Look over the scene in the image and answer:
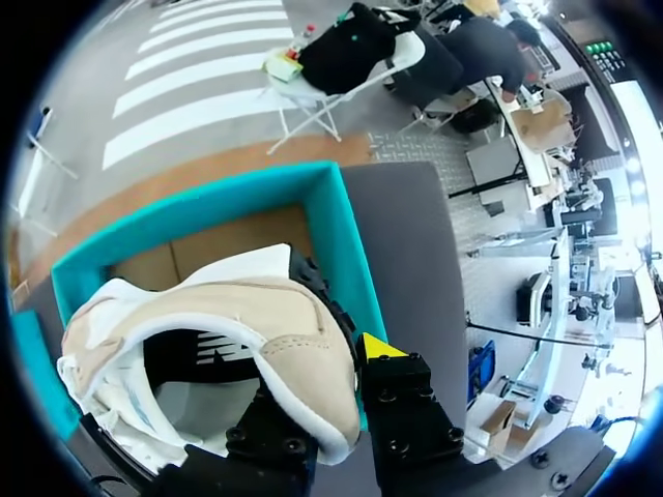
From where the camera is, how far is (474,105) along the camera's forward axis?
53.27 inches

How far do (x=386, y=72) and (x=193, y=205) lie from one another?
2.720 ft

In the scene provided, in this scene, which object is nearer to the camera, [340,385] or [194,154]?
[340,385]

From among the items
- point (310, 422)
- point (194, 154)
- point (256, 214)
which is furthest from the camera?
point (194, 154)

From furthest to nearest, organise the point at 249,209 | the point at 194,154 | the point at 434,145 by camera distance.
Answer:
the point at 434,145, the point at 194,154, the point at 249,209

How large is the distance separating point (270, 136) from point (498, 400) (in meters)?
2.749

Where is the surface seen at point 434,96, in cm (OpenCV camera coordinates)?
(42.8, -76.6, 78.8)

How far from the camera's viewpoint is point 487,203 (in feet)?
5.592

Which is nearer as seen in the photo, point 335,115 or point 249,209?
point 249,209

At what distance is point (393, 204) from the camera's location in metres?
0.396

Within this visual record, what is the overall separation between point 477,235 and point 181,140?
7.477 feet

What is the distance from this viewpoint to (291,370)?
0.210ft

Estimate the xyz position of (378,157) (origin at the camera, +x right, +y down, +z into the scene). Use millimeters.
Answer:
(209, -621, 1292)

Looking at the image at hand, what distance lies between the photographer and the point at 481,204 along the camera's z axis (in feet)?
5.702

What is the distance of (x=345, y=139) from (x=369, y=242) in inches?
42.61

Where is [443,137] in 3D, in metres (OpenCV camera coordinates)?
(0.864, -1.039, 1.586)

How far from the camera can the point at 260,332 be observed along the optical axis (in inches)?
2.79

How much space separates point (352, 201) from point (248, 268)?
11.02 inches

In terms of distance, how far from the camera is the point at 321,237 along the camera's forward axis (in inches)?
11.03

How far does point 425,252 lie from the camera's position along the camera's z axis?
0.422 m

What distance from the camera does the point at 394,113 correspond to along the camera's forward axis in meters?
1.371

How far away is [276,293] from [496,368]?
9.410 feet

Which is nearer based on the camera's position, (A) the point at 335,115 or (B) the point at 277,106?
(B) the point at 277,106
